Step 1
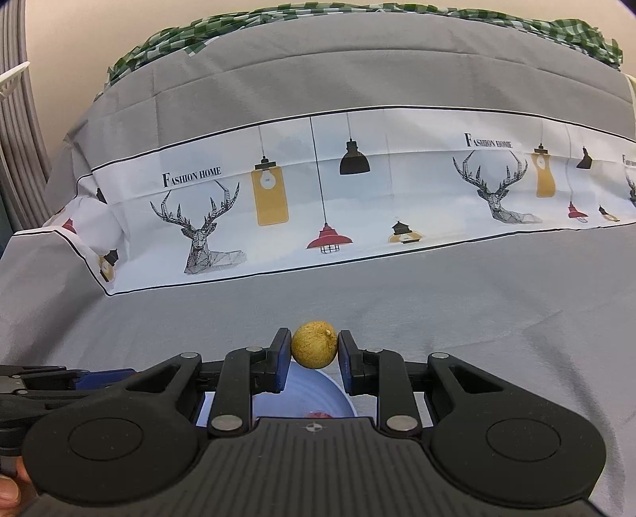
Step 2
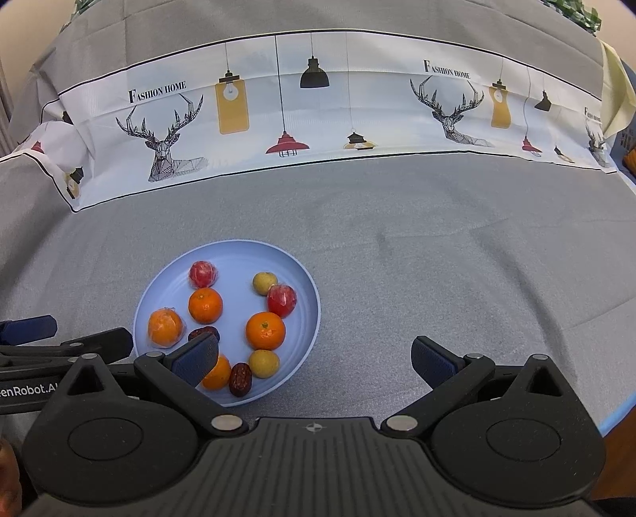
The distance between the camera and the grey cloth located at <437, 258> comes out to 350 millimetres.
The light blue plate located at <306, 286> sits 309 millimetres from the camera.
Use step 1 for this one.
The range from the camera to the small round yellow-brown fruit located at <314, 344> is 129 millimetres.
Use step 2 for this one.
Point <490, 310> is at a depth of 296 millimetres.
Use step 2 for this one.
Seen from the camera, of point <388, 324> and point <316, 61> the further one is point <316, 61>.
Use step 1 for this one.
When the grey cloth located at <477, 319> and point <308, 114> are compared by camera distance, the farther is point <308, 114>.
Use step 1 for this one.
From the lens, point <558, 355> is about 261 millimetres away.
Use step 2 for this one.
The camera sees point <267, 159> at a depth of 513 millimetres.
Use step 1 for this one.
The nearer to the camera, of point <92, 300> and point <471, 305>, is point <471, 305>.
